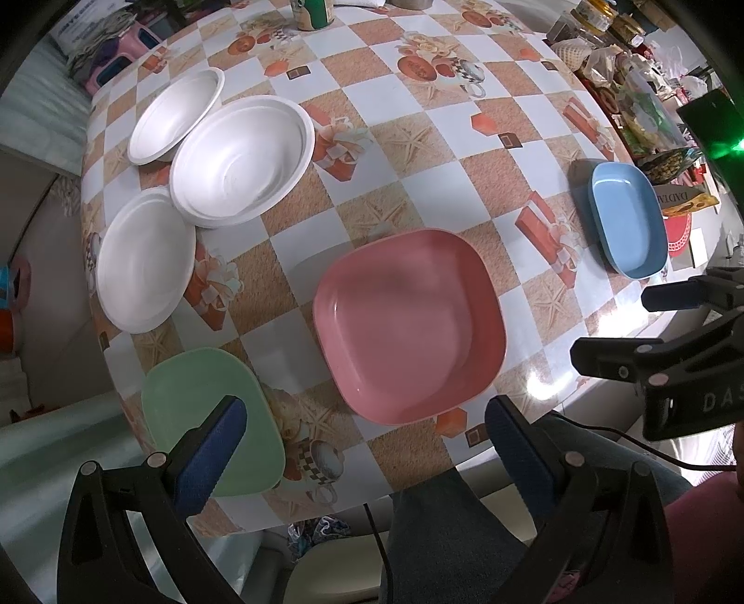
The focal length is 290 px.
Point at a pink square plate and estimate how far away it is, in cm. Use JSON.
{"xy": [409, 321], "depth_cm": 24.2}
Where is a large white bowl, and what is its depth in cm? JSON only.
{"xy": [249, 154], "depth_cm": 23.9}
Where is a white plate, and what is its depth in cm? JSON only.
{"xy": [148, 248], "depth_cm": 23.0}
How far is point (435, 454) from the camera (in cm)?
24.0
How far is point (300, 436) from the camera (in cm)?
23.9
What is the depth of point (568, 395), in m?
0.243
